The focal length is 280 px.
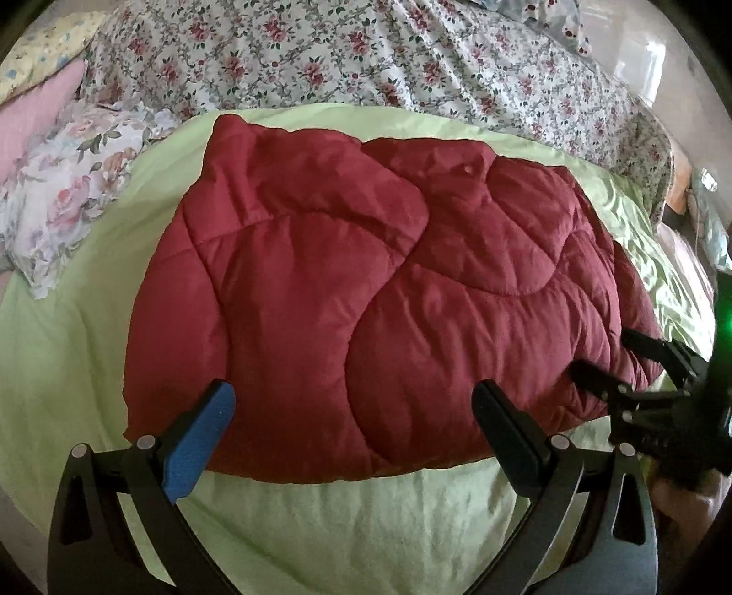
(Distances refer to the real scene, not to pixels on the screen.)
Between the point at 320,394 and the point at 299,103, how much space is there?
525mm

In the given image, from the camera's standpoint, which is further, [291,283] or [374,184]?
[374,184]

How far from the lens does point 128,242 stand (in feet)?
0.89

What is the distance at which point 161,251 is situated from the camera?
0.504ft

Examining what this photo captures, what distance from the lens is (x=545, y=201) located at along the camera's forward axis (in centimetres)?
21.0

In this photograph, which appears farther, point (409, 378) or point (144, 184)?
point (144, 184)

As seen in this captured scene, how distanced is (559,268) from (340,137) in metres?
0.22

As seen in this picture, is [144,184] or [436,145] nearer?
[436,145]

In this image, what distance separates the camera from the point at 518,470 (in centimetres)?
6.5

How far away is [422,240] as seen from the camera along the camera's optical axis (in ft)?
0.58

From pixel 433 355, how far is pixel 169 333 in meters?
0.14

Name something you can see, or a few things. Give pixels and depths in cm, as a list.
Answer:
- light green sheet [347, 527]: 15.8 cm
- folded red quilted jacket [380, 292]: 15.4 cm

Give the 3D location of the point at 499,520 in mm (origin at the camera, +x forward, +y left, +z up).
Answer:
(159, -124, -187)

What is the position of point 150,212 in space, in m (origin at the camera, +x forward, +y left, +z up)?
(0.302, 0.279, 0.120)

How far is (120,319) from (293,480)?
23.9cm

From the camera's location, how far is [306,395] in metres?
0.13

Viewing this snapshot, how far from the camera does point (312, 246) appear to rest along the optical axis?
0.17 m

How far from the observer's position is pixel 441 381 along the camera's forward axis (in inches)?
5.21
